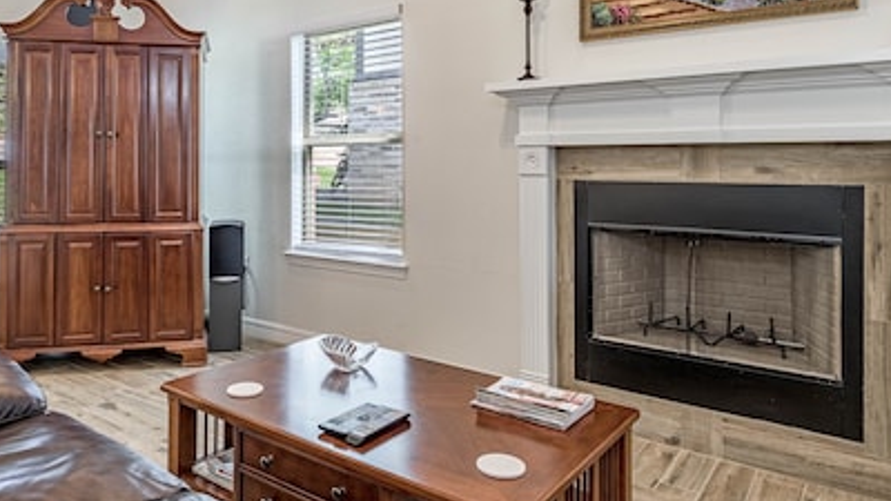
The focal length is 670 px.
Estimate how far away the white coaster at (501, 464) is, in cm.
158.9
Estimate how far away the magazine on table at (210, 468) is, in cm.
211.3
